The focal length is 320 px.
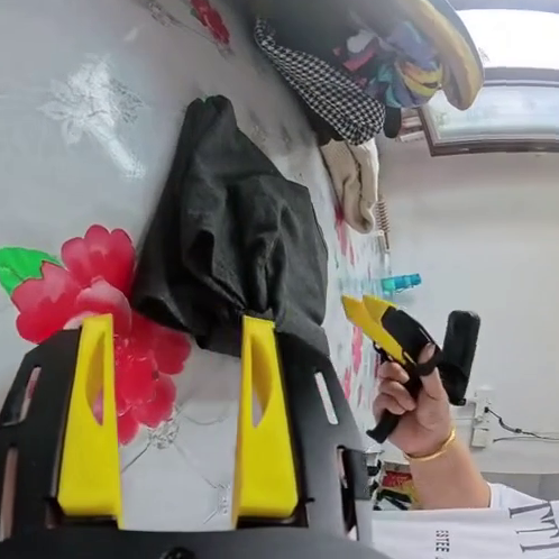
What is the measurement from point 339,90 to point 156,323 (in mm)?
724

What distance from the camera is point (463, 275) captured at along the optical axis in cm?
273.0

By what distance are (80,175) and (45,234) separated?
6.2 centimetres

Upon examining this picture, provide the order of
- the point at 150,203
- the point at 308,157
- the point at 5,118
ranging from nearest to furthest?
the point at 5,118 < the point at 150,203 < the point at 308,157

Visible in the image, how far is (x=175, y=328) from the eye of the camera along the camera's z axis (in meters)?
0.29

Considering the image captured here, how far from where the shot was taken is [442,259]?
9.286ft

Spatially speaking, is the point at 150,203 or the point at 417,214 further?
the point at 417,214

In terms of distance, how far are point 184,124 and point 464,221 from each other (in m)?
3.06

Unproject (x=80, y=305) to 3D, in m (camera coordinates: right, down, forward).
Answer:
(-0.151, 0.018, 0.208)

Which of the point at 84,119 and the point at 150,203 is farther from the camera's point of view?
the point at 150,203

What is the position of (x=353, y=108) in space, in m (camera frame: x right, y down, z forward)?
(0.206, -0.429, 0.755)

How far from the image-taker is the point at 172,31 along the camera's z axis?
359mm

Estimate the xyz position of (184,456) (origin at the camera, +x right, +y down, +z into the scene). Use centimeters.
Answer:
(-9.5, 19.2, 29.8)

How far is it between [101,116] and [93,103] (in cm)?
1.4

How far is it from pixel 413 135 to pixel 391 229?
0.94m

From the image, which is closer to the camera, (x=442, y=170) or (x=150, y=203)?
(x=150, y=203)

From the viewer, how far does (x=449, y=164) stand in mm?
2835

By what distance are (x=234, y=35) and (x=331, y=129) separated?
16.90 inches

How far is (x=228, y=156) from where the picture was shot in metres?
0.41

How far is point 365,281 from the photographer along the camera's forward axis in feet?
5.96

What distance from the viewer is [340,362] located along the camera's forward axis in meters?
1.08

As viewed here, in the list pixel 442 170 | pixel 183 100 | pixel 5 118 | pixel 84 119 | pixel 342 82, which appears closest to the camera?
pixel 5 118

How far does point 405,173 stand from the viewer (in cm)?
307.2
